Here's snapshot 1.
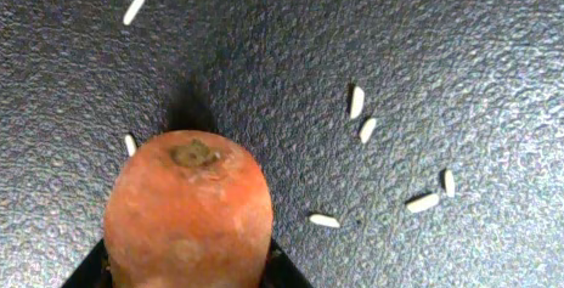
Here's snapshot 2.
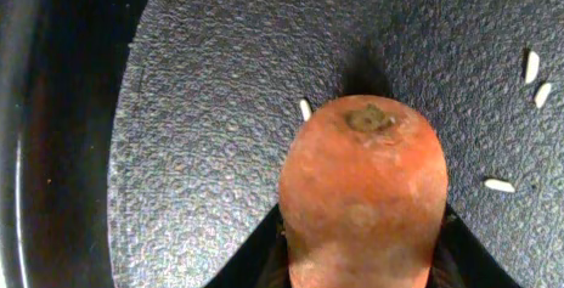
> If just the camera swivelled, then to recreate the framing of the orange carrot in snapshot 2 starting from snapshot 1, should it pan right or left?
Left.
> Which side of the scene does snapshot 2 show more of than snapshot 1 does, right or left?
Left.
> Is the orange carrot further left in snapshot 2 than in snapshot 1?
No.
